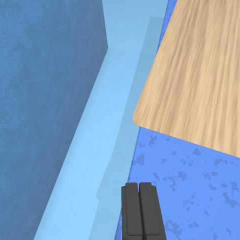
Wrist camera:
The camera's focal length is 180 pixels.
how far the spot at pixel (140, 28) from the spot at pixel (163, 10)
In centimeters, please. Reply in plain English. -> The distance of the spot at pixel (140, 28) from the spot at pixel (163, 10) is about 25.5 cm.
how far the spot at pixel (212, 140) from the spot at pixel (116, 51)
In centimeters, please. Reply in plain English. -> The distance of the spot at pixel (212, 140) from the spot at pixel (116, 51) is about 105.5 cm.
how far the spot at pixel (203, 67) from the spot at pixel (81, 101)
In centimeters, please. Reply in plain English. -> The distance of the spot at pixel (203, 67) from the spot at pixel (81, 101) is about 71.9 cm.
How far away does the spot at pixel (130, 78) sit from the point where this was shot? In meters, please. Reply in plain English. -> The spot at pixel (130, 78) is at a depth of 1.066 m.
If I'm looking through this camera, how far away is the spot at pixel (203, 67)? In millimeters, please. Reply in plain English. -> From the viewpoint of this photo, the spot at pixel (203, 67) is 285 mm away.
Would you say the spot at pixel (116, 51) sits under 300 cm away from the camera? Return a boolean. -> True
